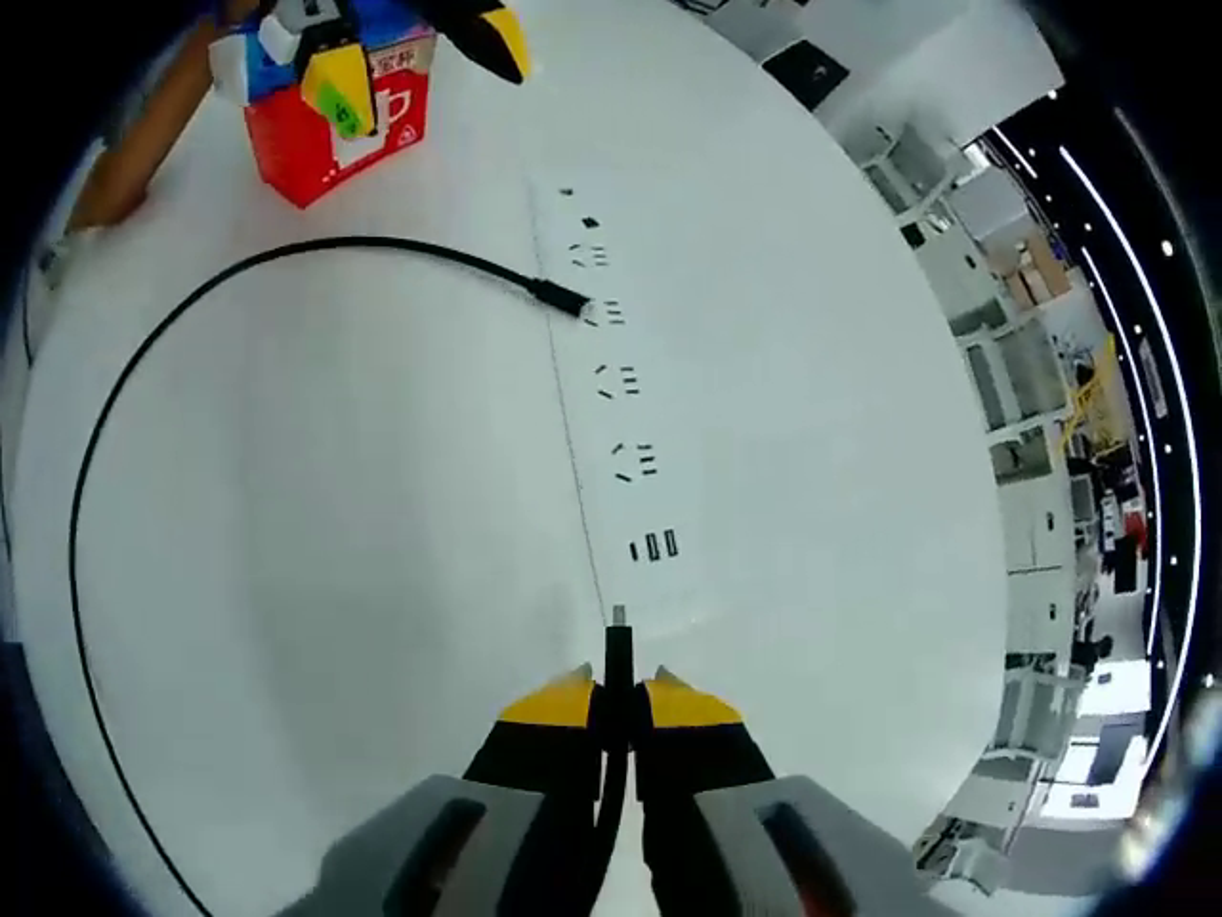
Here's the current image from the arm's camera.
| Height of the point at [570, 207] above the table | 0.000 metres |
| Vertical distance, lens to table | 0.174 metres |
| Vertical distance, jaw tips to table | 0.051 metres |
